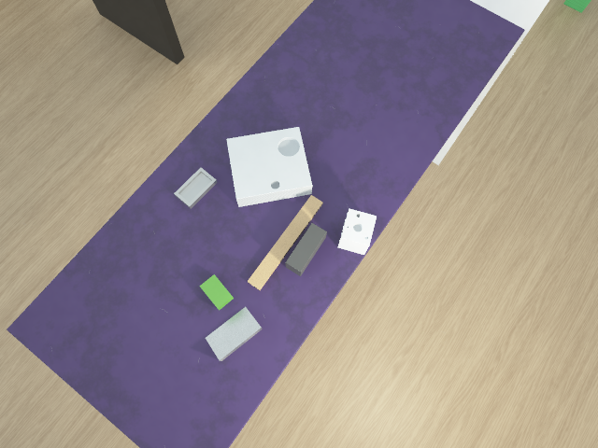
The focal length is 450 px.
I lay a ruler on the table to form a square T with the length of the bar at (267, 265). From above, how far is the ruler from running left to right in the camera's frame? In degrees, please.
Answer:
33
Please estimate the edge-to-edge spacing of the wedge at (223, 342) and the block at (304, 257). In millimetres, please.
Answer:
125
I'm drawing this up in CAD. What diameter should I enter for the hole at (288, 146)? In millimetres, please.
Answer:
52
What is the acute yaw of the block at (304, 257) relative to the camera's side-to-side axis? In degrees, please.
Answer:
57
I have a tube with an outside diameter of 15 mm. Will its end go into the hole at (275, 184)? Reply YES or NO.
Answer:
YES
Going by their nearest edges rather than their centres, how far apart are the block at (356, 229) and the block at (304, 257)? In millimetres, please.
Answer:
33
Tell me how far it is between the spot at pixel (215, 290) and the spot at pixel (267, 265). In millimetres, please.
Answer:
127
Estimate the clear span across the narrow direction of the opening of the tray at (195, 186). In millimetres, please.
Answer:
37
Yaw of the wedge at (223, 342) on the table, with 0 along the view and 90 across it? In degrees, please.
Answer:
50
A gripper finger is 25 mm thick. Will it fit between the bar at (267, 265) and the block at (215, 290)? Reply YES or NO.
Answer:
YES
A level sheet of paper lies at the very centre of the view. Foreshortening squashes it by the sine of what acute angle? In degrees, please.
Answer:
71
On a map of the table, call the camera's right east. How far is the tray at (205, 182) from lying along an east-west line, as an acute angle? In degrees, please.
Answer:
50
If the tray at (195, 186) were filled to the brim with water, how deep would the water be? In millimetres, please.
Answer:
8
